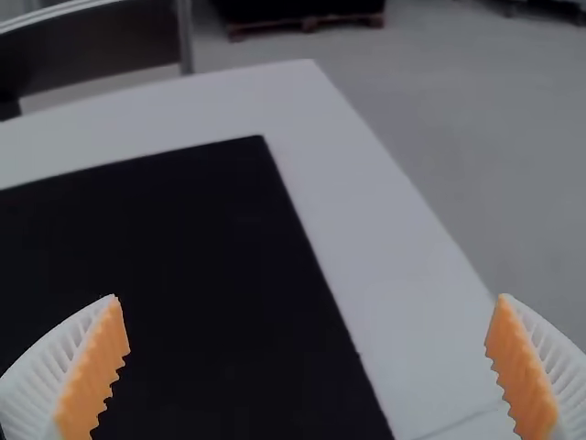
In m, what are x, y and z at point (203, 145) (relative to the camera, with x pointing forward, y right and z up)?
(0.755, -0.147, 0.128)

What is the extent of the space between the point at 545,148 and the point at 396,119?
0.762 m

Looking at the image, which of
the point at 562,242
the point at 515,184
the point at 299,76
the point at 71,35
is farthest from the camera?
the point at 515,184

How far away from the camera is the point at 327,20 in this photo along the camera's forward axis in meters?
3.055

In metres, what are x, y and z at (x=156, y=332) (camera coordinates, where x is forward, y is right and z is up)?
(0.511, -0.153, -0.109)

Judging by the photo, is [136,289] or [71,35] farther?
[71,35]

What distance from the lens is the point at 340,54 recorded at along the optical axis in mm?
2743

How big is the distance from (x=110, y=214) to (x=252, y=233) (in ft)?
0.656

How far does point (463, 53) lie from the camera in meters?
2.881

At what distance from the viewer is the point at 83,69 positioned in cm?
136.4

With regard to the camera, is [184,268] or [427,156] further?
[427,156]

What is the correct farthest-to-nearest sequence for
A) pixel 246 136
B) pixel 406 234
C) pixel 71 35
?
pixel 71 35
pixel 246 136
pixel 406 234

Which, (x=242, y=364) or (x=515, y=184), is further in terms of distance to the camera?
(x=515, y=184)

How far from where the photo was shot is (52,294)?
1.767ft

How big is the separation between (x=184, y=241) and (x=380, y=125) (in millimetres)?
1759

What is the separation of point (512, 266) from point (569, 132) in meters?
1.172

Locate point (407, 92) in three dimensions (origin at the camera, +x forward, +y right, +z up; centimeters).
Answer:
(245.1, 55.0, 69.8)

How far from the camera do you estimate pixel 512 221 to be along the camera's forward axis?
5.878 feet

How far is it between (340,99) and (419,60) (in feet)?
6.896

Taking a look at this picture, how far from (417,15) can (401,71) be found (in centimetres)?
107.2

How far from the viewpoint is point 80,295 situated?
541 mm

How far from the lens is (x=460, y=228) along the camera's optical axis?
1.761m

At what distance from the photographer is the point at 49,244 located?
0.598 meters
